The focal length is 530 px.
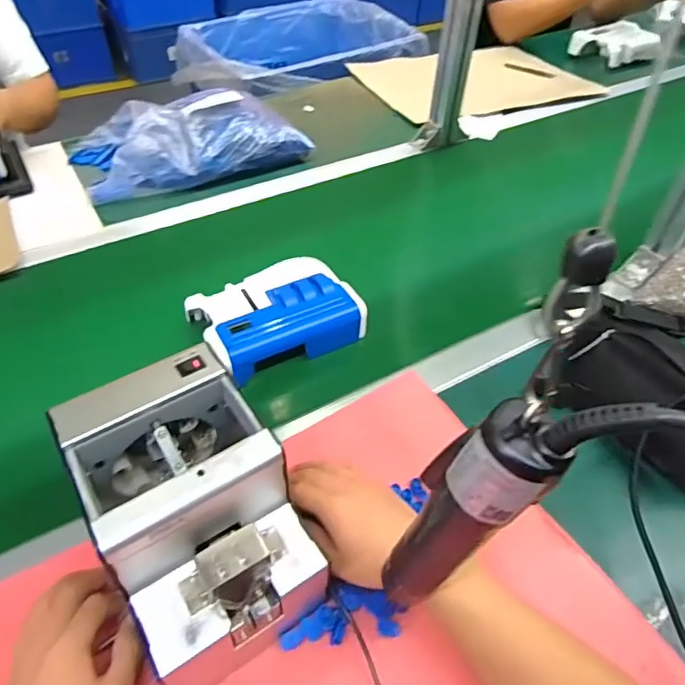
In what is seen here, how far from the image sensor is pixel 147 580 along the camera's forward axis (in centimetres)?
34.6

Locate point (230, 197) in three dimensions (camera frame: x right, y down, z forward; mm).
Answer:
(-203, -260, 928)

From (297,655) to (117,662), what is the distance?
0.12 meters

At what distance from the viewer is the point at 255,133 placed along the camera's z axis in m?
0.87

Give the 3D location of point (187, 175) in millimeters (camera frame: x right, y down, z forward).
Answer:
(-254, -272, 838)

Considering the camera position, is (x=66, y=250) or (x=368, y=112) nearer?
(x=66, y=250)

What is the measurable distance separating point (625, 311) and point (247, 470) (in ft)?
1.73

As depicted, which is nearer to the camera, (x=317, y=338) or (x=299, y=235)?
(x=317, y=338)

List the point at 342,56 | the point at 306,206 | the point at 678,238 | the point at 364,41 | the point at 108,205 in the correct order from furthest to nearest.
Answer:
the point at 364,41 → the point at 342,56 → the point at 306,206 → the point at 108,205 → the point at 678,238

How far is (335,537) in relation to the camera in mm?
402

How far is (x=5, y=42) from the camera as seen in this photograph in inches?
37.44

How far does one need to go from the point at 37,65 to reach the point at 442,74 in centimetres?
79.0

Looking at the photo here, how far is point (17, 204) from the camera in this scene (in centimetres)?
79.5

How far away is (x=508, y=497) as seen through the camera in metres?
0.23

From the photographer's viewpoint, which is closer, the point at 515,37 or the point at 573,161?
the point at 573,161

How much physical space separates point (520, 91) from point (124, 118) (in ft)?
2.94

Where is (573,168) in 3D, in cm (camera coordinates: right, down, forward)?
(44.2, -33.8, 104.1)

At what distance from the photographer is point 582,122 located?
38.88 inches

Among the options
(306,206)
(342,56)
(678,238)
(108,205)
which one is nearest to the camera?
(678,238)

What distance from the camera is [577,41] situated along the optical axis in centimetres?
131.4

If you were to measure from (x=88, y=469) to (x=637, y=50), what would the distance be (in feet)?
5.05

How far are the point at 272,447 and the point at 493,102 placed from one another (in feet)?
3.89

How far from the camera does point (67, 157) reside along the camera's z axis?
91.2 cm
